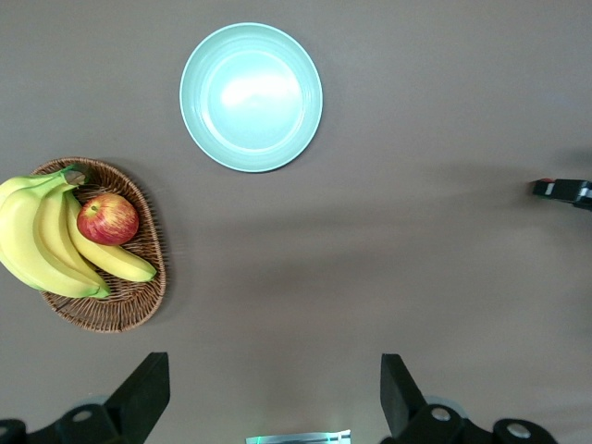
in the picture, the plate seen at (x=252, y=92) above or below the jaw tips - Above.
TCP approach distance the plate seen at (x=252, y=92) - 37 cm.
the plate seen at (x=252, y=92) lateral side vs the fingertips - Left.
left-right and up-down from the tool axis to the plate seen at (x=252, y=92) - Left by 6 cm; up by 22 cm.
